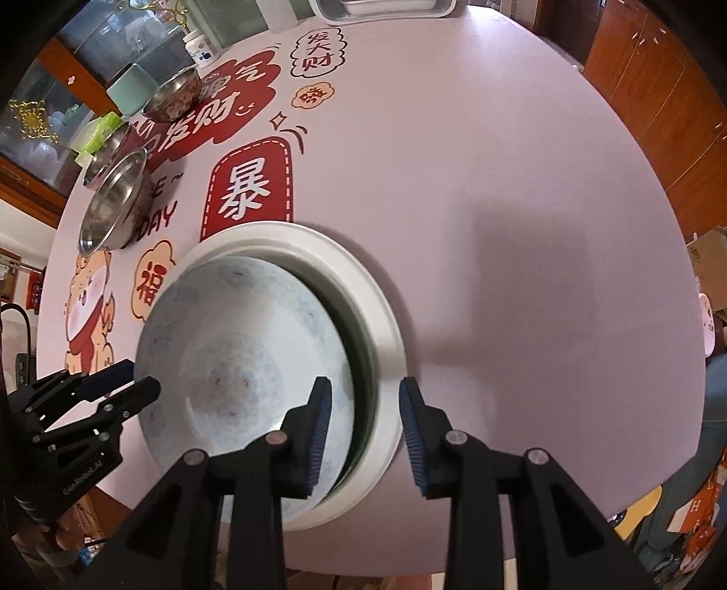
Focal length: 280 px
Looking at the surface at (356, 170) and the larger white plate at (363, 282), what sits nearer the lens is the larger white plate at (363, 282).
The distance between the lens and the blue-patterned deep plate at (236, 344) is eighteen centimetres.
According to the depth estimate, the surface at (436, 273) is eighteen centimetres from the camera.
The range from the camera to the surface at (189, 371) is eighteen centimetres.
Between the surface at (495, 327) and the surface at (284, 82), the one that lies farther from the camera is the surface at (284, 82).
